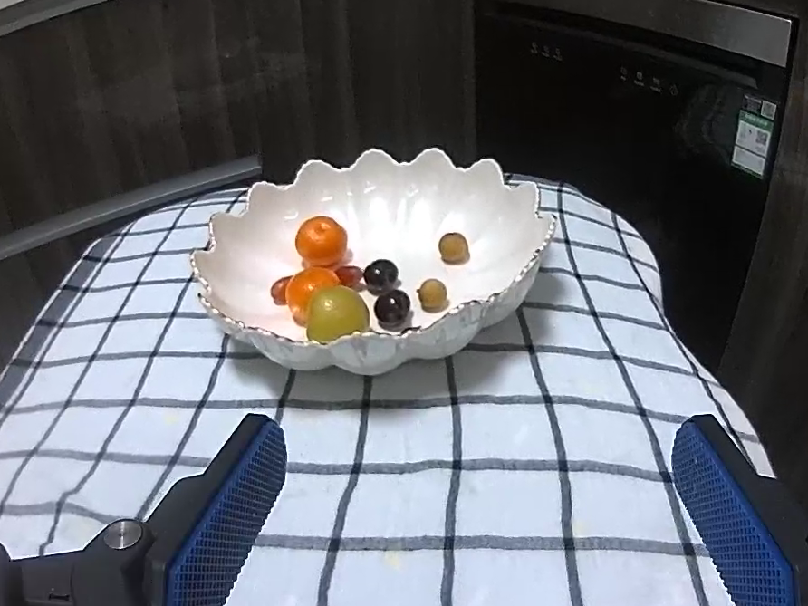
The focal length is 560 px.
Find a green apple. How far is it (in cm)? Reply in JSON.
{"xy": [338, 312], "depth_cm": 36.9}
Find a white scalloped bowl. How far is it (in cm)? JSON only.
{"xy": [416, 200], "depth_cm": 53.5}
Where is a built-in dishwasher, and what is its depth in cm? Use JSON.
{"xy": [634, 108], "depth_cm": 68.0}
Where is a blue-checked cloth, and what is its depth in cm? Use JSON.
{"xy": [471, 500], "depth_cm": 29.3}
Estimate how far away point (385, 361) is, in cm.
33.7
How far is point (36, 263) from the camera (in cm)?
71.0
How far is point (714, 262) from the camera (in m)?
0.644
